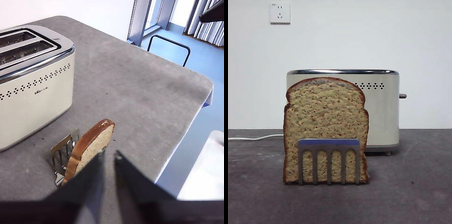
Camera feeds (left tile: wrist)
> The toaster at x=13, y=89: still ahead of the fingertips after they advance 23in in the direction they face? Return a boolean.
False
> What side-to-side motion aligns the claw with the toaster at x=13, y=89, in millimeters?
Left: 163mm
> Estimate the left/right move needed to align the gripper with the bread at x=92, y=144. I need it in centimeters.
Left: 2.6cm
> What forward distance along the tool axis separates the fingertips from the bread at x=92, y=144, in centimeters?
18.1cm
